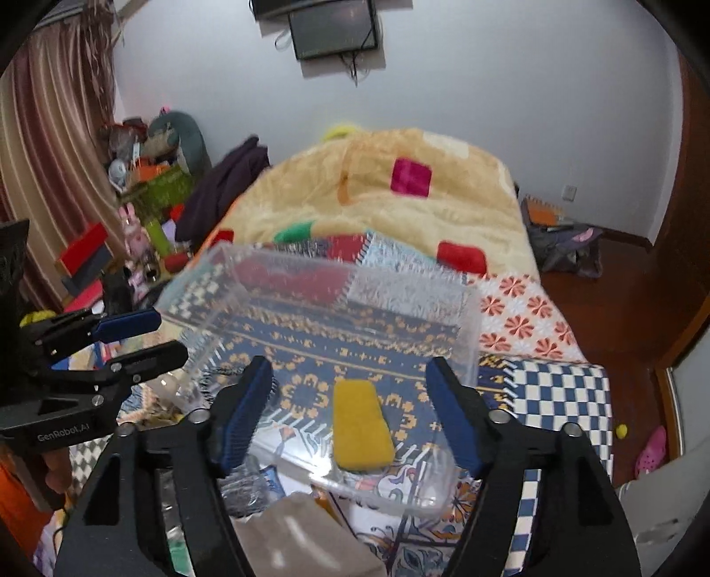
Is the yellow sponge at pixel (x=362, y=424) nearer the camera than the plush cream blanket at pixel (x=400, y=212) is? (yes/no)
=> Yes.
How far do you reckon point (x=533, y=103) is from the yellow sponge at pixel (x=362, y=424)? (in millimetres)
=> That's roughly 1521 millimetres.
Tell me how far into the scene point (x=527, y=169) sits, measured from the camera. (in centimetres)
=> I'd say 111.5 centimetres.
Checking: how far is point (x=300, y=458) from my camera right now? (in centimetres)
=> 18.0 centimetres from the camera.
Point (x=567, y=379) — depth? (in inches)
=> The depth is 7.6 inches.
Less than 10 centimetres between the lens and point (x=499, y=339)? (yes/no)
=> No.
